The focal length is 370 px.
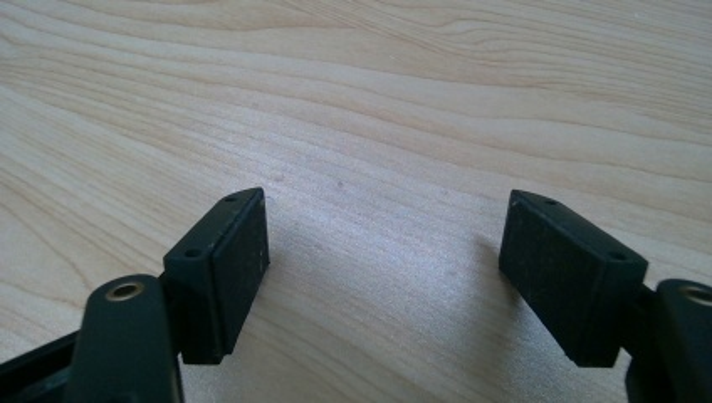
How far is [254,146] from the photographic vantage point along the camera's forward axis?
0.123 m

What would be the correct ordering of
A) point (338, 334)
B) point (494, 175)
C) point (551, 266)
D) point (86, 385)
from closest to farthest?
point (86, 385)
point (551, 266)
point (338, 334)
point (494, 175)

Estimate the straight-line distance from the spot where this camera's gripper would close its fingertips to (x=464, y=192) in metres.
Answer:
0.027

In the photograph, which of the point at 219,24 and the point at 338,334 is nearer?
the point at 338,334

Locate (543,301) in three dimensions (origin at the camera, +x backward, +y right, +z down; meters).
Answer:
(-0.076, 0.039, 0.021)

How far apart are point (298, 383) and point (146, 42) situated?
14.3 centimetres

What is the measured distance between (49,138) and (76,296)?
0.201 ft

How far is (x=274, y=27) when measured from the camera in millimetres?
152

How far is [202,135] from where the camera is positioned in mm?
125

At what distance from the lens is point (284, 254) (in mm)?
105

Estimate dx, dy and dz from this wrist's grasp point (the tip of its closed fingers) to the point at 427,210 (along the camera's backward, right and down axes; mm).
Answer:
(1, 13, -4)

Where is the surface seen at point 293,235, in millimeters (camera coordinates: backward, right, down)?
(-108, -18, 10)

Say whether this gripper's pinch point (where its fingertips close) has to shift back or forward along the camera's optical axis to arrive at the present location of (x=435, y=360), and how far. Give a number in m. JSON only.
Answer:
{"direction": "back", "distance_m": 0.020}

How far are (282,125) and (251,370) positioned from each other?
7.8 cm

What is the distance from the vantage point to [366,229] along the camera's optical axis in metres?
0.109

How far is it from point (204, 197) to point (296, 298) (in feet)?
0.145

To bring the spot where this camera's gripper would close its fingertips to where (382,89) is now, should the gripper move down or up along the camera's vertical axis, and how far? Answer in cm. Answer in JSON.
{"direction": "up", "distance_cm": 4.8}

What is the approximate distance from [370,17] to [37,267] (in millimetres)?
147

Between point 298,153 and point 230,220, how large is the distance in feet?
0.173

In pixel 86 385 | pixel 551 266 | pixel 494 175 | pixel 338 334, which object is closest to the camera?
pixel 86 385

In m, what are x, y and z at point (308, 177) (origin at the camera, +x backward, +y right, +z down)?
(-0.117, -0.015, -0.008)

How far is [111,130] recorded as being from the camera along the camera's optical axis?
0.126 metres

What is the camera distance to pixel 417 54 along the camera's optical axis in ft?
0.473

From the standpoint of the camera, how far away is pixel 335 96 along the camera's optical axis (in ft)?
0.438

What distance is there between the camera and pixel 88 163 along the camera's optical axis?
12.0 centimetres

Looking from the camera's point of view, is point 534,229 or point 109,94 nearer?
point 534,229
